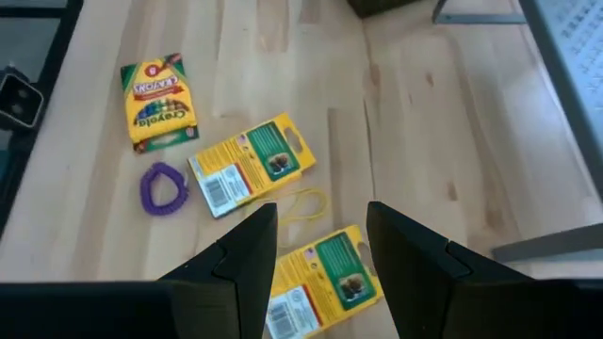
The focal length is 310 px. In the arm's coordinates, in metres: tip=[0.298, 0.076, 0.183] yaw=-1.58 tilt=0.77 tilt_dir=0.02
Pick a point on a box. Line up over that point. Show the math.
Box: pixel (160, 111)
Where the gripper would land: (317, 268)
Gap right in the image: about -0.168 m
Gap up in the image: about 0.162 m
Image right, in the arm's axes = (cos(yaw), sin(yaw)) = (cos(-1.58), sin(-1.58)) = (-0.009, -1.000)
Image up, in the arm's axes = (-sin(yaw), cos(yaw)) = (1.000, -0.009)
Move = gap right * image right + gap up * image up = -0.168 * (-0.009, -1.000) + 0.162 * (1.000, -0.009) = (0.164, 0.167) m
Goal = tip + move = (0.298, 0.076) + (0.164, 0.167) = (0.462, 0.243) m
Length of the move = sqrt(0.164^2 + 0.167^2) = 0.234 m
Already lined up (within 0.02 m)? 0.234 >= 0.02, so no
